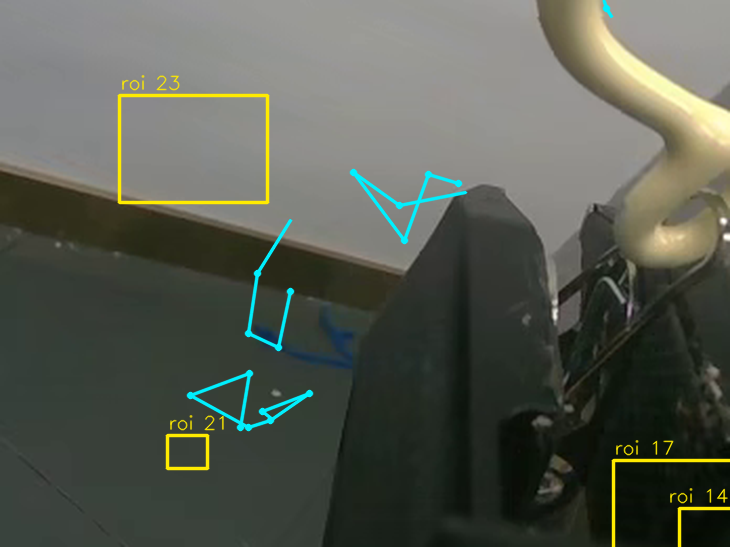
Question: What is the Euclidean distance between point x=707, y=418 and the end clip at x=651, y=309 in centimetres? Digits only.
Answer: 1.3

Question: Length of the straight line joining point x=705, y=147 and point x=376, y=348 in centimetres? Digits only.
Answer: 4.0

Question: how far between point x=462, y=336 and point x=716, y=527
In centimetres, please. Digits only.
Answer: 2.6

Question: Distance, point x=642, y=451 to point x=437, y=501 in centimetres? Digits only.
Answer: 2.0

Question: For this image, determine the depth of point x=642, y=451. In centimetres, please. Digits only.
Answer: 7.1

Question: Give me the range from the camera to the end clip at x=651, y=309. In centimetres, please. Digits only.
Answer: 7.4

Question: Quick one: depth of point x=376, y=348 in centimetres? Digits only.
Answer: 8.0

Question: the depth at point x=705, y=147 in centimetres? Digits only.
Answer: 8.2

